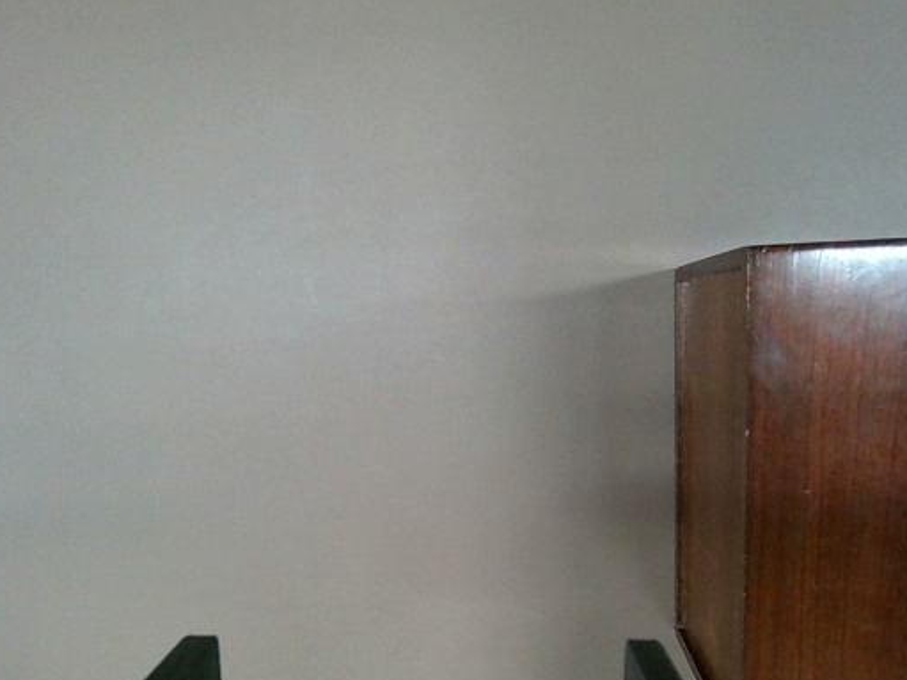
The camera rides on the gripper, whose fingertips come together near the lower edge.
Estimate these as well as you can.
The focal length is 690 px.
Fingertips to the dark wooden box seen at (852, 373), what's the distance, in millimetres? Format: JSON
Answer:
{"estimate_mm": 360}
